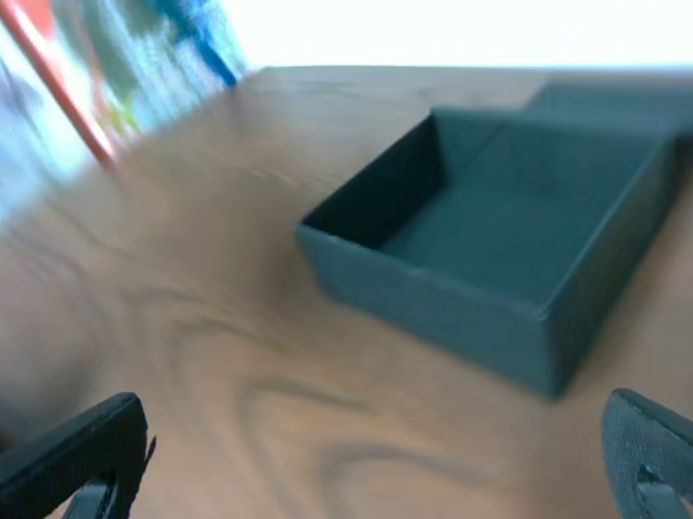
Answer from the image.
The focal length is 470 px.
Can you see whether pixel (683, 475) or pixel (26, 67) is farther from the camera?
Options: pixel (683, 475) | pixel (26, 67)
pixel (26, 67)
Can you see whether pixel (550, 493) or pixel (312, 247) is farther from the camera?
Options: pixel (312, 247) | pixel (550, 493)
pixel (312, 247)
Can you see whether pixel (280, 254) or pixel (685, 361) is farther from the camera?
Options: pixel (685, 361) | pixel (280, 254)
pixel (280, 254)
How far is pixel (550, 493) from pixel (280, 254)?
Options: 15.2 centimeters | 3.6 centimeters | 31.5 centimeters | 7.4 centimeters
31.5 centimeters
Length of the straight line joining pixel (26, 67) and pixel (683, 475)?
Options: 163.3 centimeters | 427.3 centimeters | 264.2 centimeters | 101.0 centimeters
101.0 centimeters
